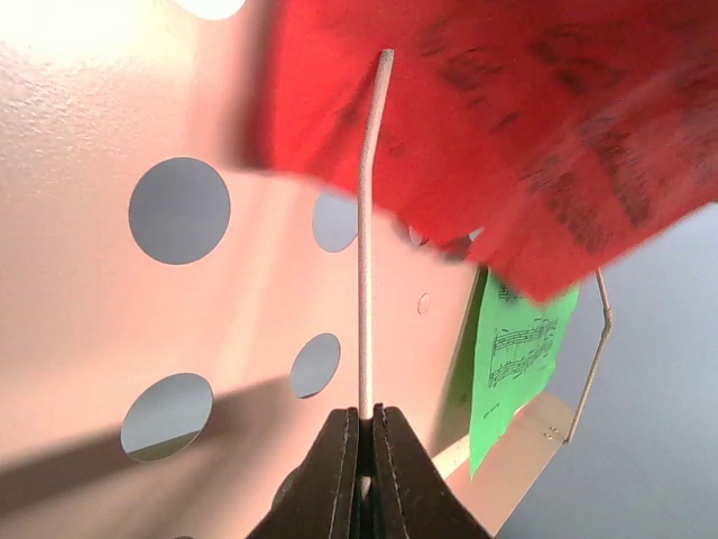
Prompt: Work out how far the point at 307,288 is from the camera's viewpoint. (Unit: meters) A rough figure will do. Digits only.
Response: 0.11

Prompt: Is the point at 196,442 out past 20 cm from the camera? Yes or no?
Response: No

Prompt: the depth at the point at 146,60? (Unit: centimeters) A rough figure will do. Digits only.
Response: 7

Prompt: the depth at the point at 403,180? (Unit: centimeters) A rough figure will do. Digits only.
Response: 13

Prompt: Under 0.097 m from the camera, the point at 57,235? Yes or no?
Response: Yes

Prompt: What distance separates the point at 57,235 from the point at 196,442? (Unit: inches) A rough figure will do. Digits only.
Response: 2

